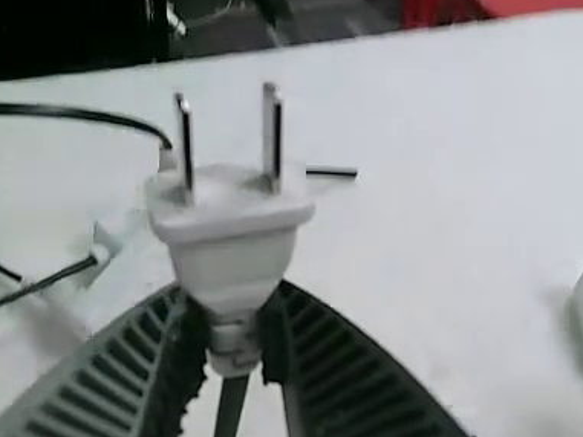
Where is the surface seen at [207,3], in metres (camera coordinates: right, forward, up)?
(-0.206, 1.667, 0.529)

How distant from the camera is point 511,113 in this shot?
424mm

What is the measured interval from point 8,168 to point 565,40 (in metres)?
0.37

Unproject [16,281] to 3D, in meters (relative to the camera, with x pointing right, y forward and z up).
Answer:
(-0.123, 0.308, -0.028)

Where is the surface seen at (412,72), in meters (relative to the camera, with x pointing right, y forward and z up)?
(0.076, 0.439, 0.092)

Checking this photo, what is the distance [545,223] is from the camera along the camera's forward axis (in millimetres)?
371

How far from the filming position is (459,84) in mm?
436

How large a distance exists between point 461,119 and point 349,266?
5.29 inches

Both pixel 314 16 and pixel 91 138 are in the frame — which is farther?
pixel 314 16

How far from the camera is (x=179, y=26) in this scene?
1594 mm

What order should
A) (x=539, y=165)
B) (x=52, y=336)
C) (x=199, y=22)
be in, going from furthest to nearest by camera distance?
(x=199, y=22), (x=539, y=165), (x=52, y=336)

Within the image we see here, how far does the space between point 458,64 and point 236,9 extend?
51.29 inches

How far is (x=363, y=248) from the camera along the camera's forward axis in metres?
0.35

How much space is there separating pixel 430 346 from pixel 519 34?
259 millimetres

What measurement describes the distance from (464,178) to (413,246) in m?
0.06

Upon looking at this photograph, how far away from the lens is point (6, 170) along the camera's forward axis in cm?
34.9

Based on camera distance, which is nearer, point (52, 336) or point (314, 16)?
point (52, 336)

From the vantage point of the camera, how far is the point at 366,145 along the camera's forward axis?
0.39 meters

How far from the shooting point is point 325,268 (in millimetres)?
336

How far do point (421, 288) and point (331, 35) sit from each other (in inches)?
54.88

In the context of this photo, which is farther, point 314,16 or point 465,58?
point 314,16

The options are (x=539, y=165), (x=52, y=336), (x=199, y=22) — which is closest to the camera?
(x=52, y=336)

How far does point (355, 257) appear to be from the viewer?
341mm
